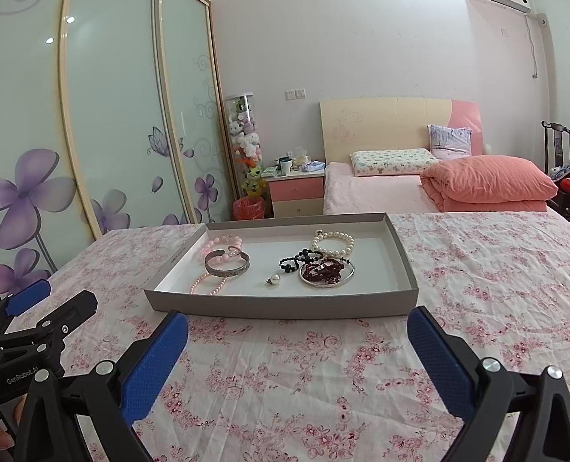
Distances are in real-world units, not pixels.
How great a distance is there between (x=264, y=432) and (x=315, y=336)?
0.113 meters

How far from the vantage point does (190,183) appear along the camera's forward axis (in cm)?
174.9

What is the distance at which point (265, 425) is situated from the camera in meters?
0.166

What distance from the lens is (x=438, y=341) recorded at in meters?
0.077

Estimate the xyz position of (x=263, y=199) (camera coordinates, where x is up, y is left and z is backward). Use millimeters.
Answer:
(262, 183, -2220)

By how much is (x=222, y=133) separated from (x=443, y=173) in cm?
187.8

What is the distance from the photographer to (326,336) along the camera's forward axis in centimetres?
24.7

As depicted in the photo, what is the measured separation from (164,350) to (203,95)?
2.254 meters

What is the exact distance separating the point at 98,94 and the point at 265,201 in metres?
1.624

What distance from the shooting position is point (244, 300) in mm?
270

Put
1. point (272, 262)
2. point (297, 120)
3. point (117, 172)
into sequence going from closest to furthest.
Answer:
point (272, 262) < point (117, 172) < point (297, 120)

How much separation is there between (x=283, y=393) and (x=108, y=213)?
1209mm

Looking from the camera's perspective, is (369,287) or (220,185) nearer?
(369,287)

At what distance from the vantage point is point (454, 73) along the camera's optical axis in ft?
5.576

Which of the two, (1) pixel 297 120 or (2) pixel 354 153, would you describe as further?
(1) pixel 297 120

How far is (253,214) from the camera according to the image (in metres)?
2.117

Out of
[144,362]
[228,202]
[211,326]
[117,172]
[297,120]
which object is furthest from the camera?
[228,202]

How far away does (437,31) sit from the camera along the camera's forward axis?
1.553 metres

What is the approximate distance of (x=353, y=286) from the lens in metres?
0.310

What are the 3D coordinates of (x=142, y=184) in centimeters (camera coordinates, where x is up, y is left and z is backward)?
(25.9, 79.0, -129.2)

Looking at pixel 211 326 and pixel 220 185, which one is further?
pixel 220 185

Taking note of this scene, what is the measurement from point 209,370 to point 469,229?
0.454 m

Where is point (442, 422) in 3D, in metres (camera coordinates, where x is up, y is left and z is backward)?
(-0.146, -0.117, -0.134)
